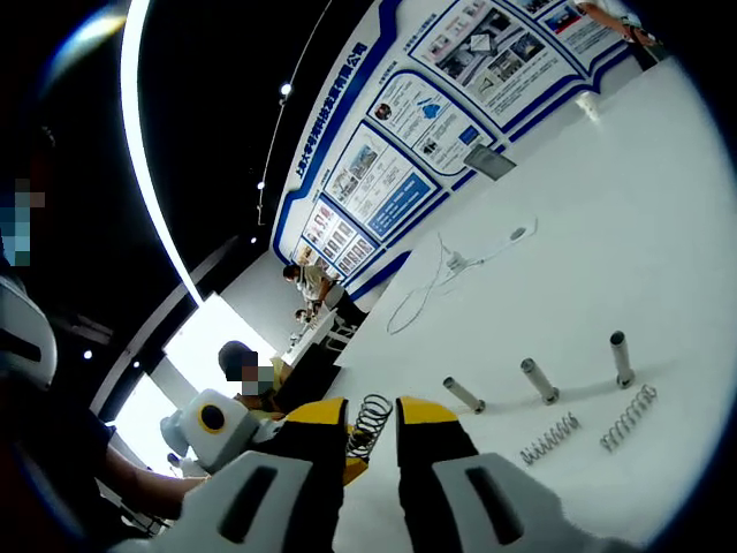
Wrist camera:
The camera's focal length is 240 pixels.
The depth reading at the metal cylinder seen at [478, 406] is 8.4 in.
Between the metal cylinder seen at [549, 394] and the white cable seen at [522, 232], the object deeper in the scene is the white cable.
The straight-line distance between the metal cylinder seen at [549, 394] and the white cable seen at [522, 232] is 14.3 in.
